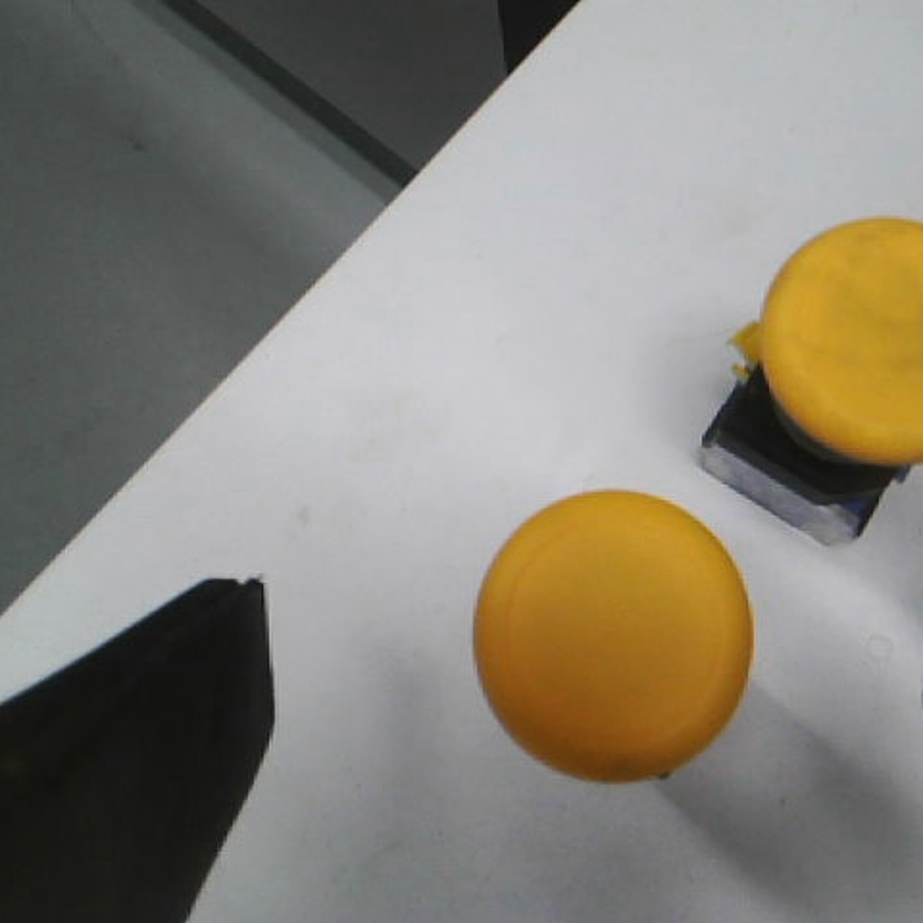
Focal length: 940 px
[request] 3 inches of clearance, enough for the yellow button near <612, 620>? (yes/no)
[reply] Yes
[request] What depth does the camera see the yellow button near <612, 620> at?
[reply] 5 inches
